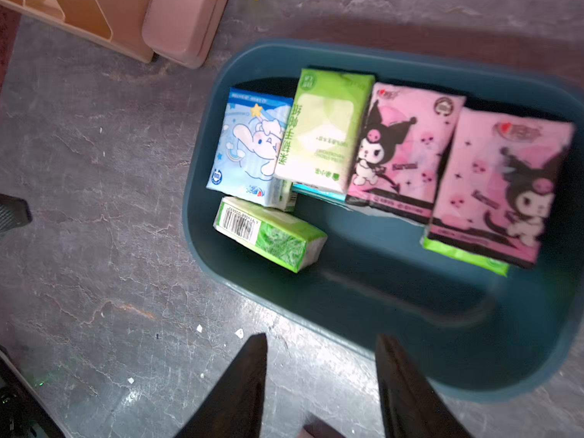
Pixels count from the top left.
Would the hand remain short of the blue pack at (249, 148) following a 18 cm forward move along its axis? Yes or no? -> No
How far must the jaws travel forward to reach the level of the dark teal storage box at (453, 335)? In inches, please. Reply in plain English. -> Along the tool axis, the dark teal storage box at (453, 335) sits beyond the tool tip by 2.4 in.
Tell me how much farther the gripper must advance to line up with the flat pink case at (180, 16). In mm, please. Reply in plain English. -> The flat pink case at (180, 16) lies ahead of the gripper tips, along the gripper axis, by 237 mm.
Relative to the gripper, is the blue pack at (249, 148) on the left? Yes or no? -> Yes
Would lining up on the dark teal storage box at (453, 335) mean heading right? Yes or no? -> Yes
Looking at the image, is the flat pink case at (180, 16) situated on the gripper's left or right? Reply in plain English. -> To reach the flat pink case at (180, 16), the hand has to go left.
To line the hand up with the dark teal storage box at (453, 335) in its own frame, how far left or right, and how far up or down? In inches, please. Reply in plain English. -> To center the dark teal storage box at (453, 335) on the tool axis, the gripper moves 3.7 in to the right and 2.8 in down.
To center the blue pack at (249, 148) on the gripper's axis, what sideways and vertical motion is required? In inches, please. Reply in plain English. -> The alignment correction needed for the blue pack at (249, 148) in gripper coordinates is 2.0 in to the left and 1.5 in up.
